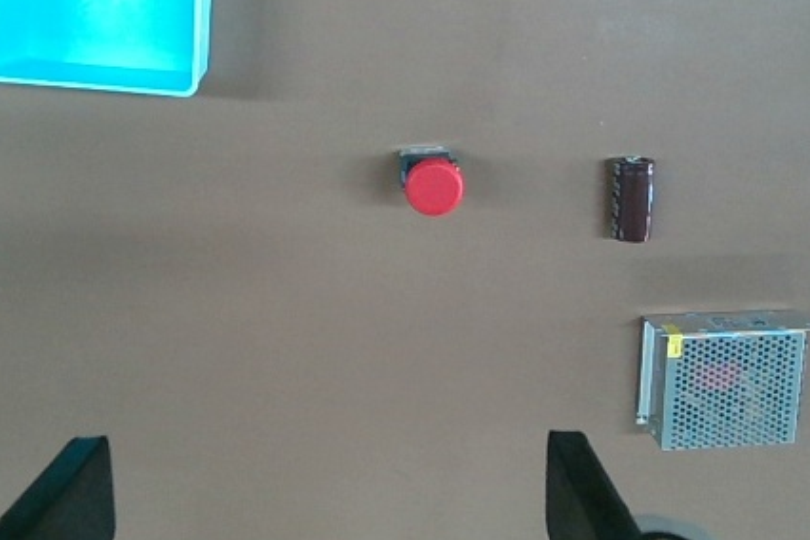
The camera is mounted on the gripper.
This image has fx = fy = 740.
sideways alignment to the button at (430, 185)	0.043 meters right
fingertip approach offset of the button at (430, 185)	0.329 meters
